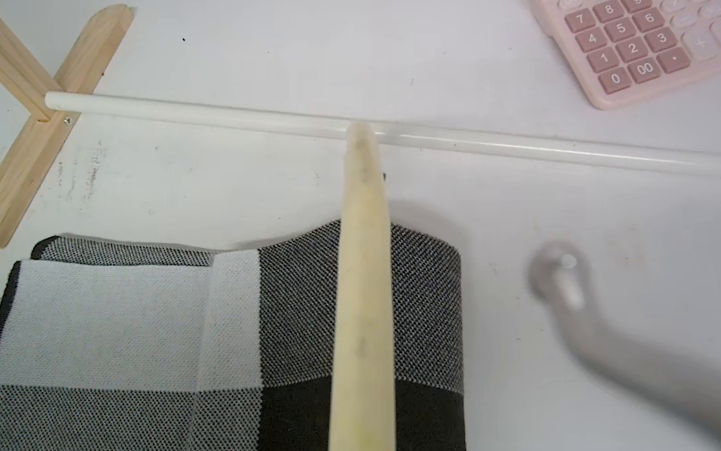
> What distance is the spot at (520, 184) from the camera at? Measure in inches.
It's 11.8 in away.
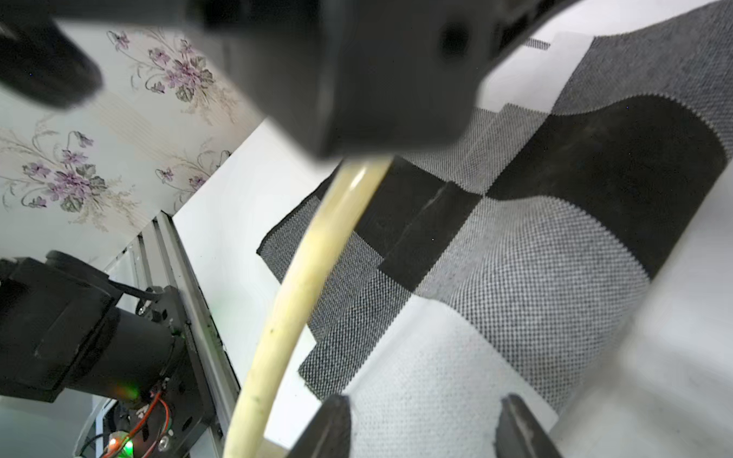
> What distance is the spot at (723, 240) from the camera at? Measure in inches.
It's 6.4 in away.
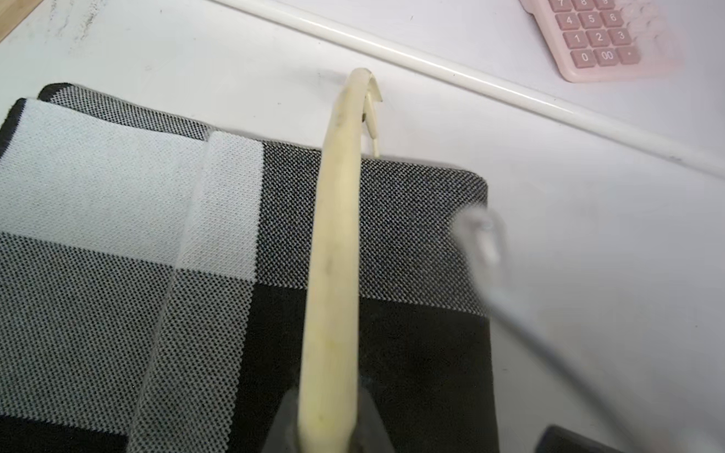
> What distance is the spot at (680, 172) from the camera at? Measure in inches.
It's 11.7 in away.
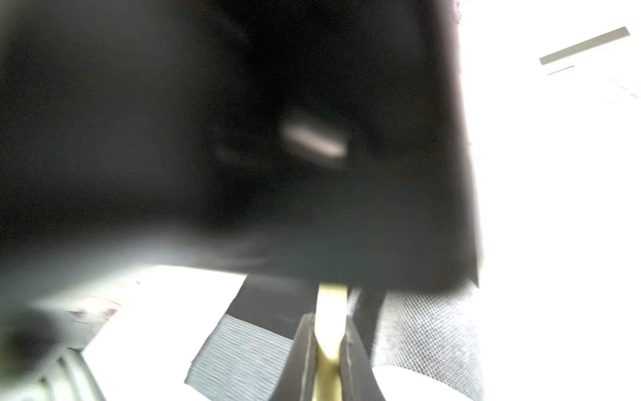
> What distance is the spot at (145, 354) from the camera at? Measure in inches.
It's 13.2 in away.
